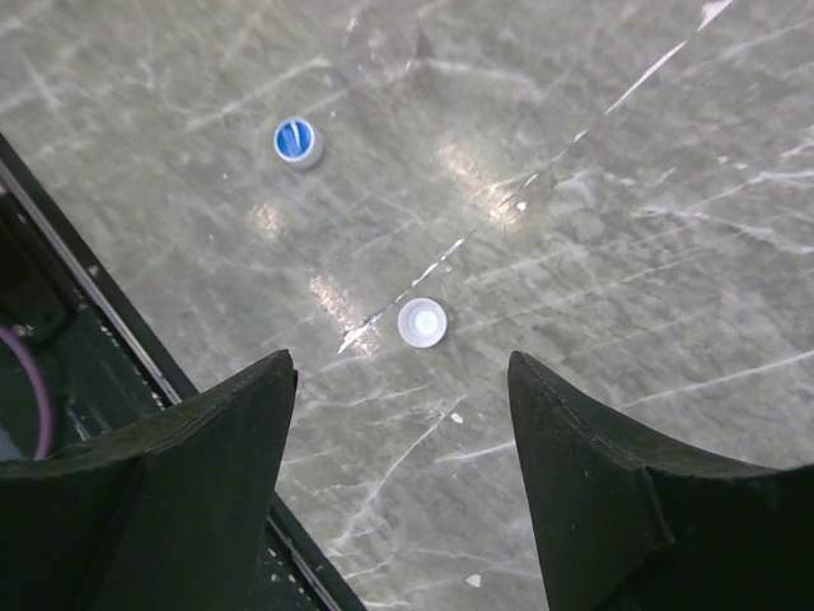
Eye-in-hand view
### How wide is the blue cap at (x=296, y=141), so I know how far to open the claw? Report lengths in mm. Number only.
34

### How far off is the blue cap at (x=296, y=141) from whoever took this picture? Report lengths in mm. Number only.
331

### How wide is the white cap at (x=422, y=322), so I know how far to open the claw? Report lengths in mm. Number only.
32

